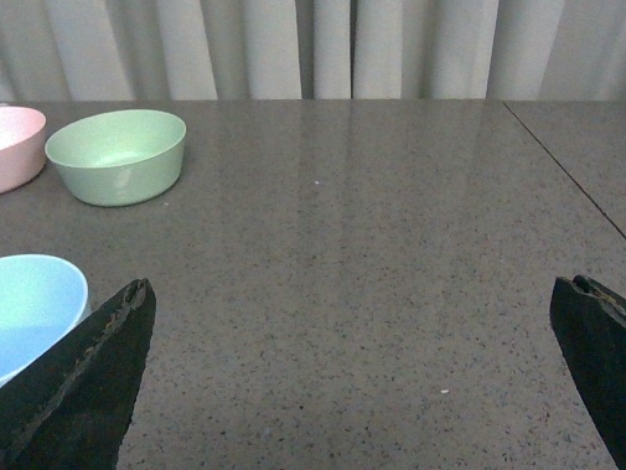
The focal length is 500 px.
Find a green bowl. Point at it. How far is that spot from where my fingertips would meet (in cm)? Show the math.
Where the fingertips would meet: at (338, 289), depth: about 10.0 cm
Green bowl: at (88, 156), depth: about 46.2 cm
Ahead = object depth - fingertip depth = 46.2 - 10.0 = 36.2 cm
Right of the fingertips: about -20.6 cm
Down from the fingertips: about -4.3 cm
Total distance = sqrt(ahead^2 + right^2 + down^2) = sqrt(36.2^2 + (-20.6)^2 + (-4.3)^2) = 41.9 cm
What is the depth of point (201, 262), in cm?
34.9
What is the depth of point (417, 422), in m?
0.24
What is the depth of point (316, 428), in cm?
23.9
